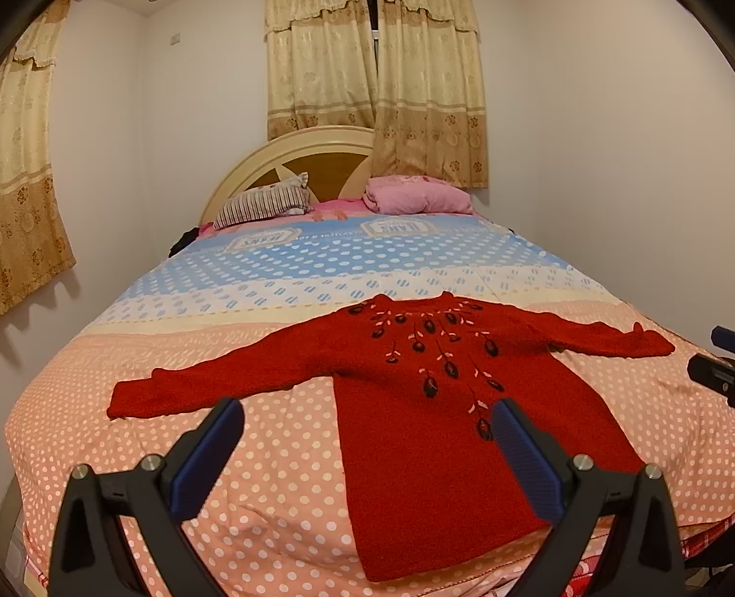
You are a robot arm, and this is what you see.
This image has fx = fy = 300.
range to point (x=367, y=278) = 71.6 centimeters.
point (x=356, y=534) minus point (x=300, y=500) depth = -3.4 centimeters.
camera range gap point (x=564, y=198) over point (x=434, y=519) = 144.9 centimeters.
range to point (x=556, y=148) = 156.8 centimeters.
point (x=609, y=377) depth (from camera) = 33.4 centimeters.
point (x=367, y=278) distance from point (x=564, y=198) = 181.0 centimeters.
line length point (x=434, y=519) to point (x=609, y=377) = 35.3 centimeters.
